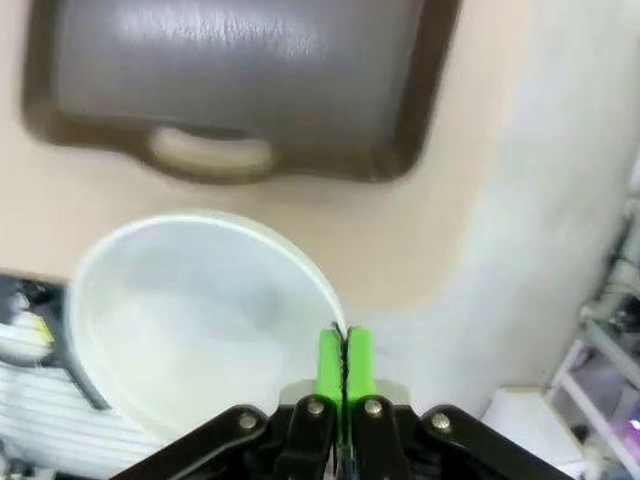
**How far is it from point (452, 13) over to the white bowl at (182, 319)? Answer in millimeters. Answer in JSON.**
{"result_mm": 255}

**farther from camera: point (255, 446) or the white bowl at (182, 319)? Answer in JSON.**
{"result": "white bowl at (182, 319)"}

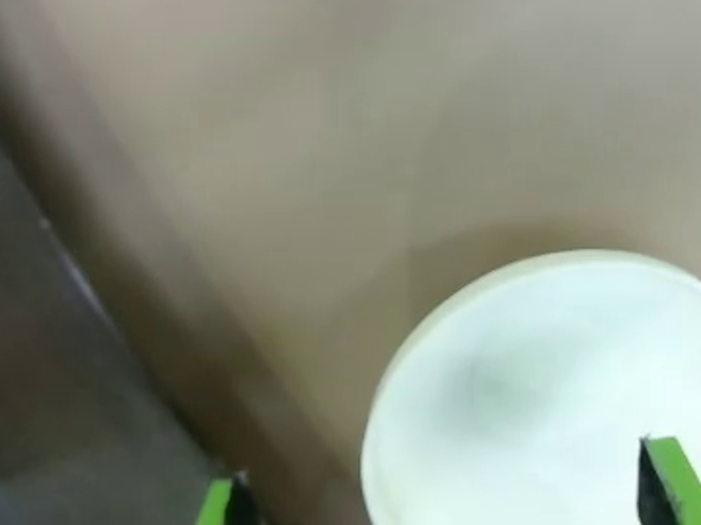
**How far is it from point (390, 387) over to point (22, 457)? Answer in millimeters. Answer in JSON.**
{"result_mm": 156}

**farther from camera: point (390, 387) or point (111, 259)? Answer in JSON.**
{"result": "point (111, 259)"}

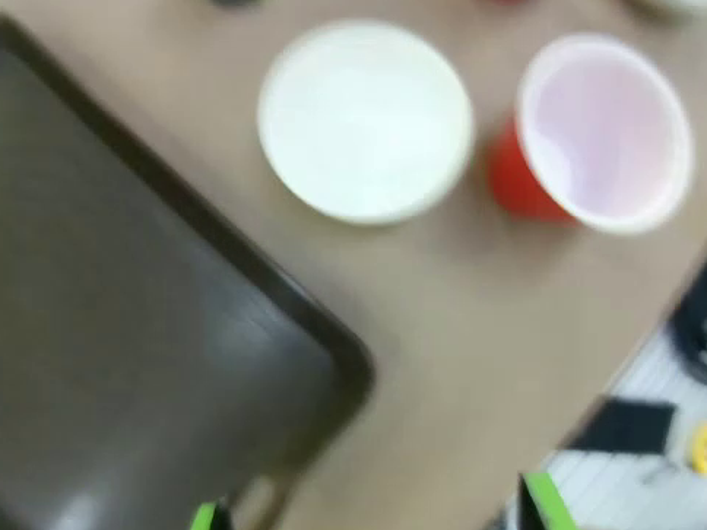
**How far is it from the cup at (604, 135) over to the bowl at (367, 118)? Answer in millimeters. Answer in JSON.**
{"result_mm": 129}

**farther from camera: the tray at (75, 358) or the cup at (604, 135)? Answer in JSON.**
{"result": "tray"}

